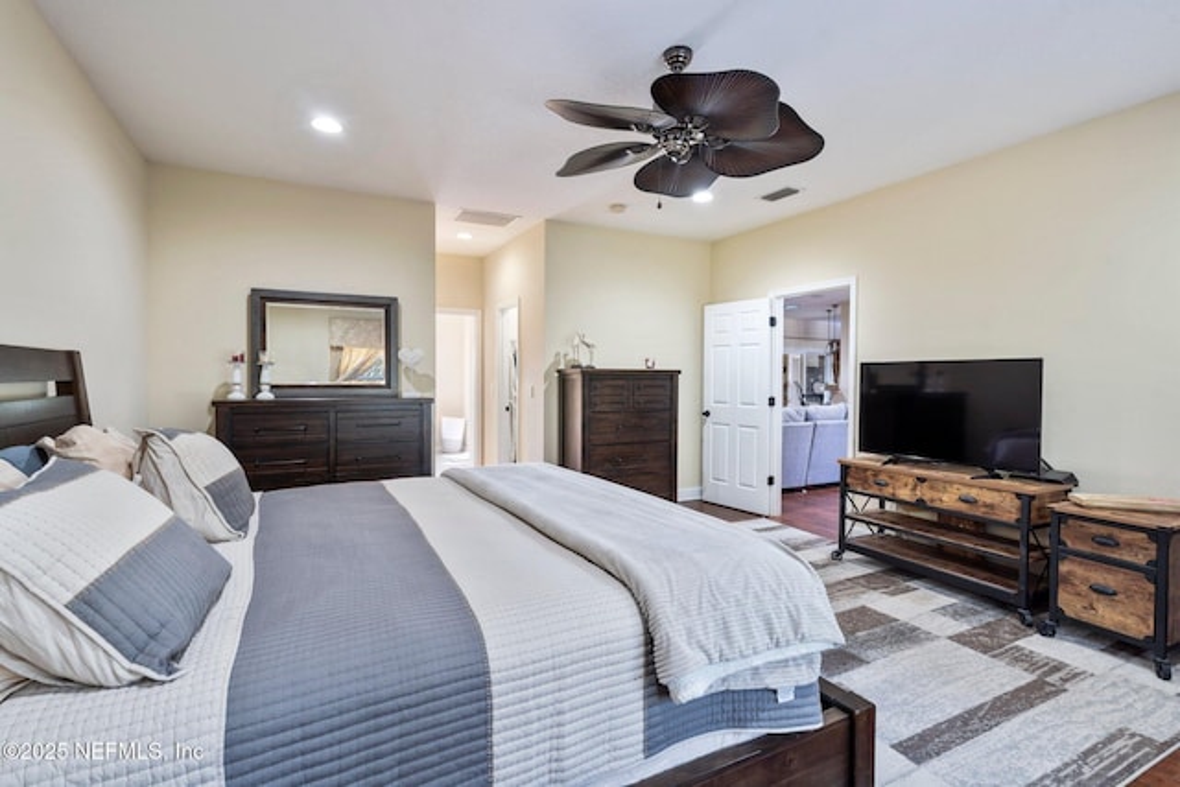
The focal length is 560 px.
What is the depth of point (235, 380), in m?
3.982
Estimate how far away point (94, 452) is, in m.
1.908
